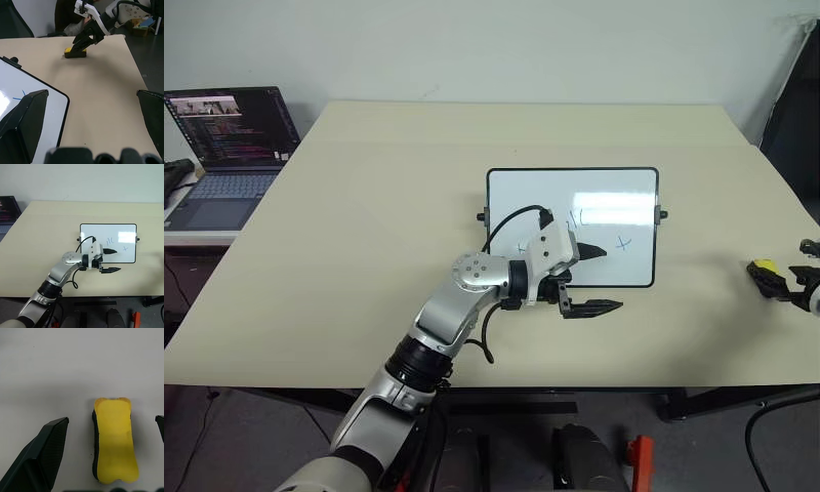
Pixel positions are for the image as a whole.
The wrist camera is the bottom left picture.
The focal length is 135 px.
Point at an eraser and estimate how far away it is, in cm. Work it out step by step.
Pixel: (114, 440)
Opposite edges: (115, 398), (115, 480)
Size in pixels = 480 - 398 = 82 px
Actual size ~ 6.7 cm
Distance = focal length * actual size / size in pixels = 135 * 6.7 / 82 = 11.0 cm
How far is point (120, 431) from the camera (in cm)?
11.2
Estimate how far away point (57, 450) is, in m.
0.079
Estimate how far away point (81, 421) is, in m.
0.133
